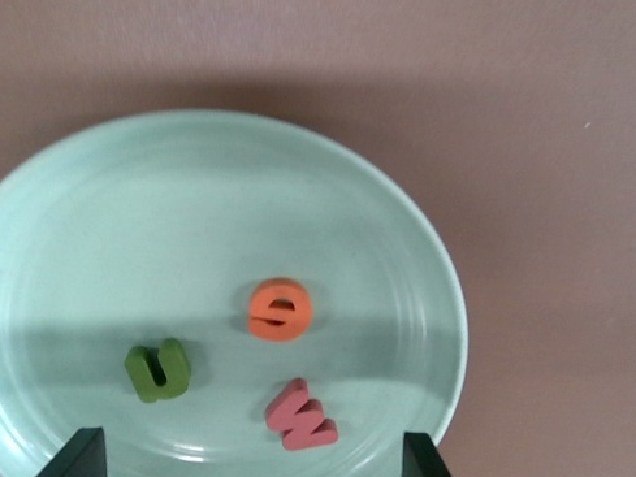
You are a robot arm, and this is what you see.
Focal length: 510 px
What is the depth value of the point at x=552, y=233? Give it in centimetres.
21.5
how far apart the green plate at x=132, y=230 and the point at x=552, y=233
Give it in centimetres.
17.0
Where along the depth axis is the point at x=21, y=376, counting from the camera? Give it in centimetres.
19.6
